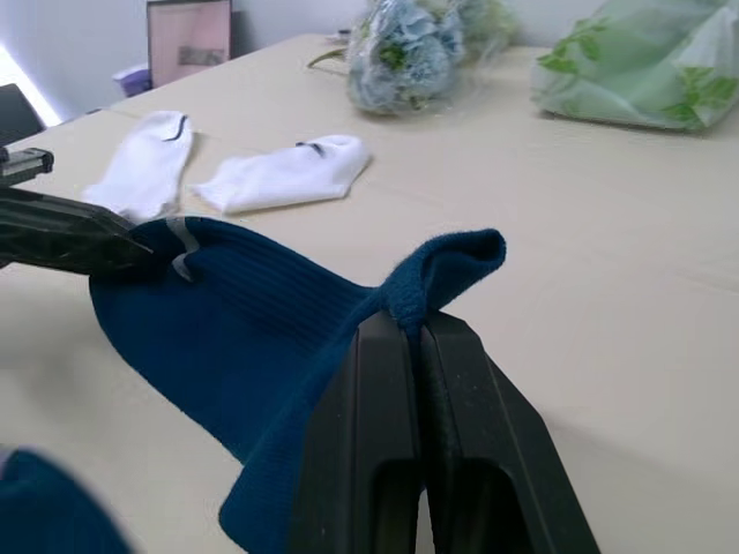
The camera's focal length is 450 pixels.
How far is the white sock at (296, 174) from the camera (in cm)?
38.2
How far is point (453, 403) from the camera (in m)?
0.064
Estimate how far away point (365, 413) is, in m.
0.062
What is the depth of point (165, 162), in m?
0.451
